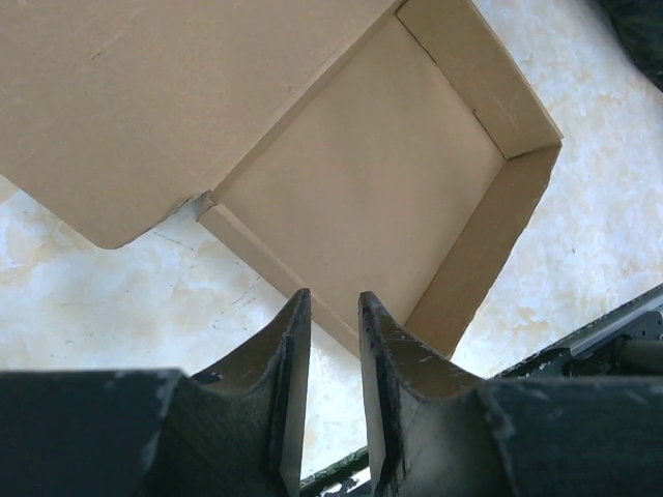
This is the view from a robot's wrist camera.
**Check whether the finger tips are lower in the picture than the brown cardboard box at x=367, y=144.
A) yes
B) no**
A

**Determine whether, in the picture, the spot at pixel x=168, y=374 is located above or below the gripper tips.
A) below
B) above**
A

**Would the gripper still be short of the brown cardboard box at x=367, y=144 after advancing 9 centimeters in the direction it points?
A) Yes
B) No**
A

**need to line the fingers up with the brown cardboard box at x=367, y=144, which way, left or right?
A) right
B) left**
A

